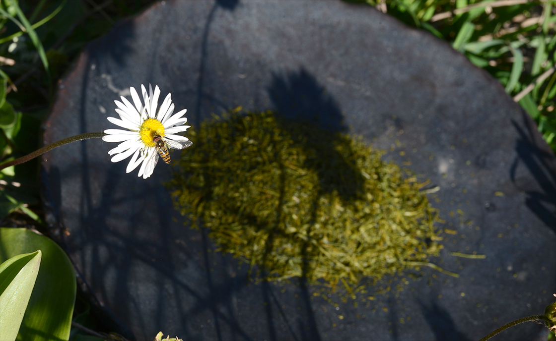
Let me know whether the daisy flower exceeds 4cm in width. no
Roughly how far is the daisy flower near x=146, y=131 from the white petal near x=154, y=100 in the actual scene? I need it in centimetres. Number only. 0.8
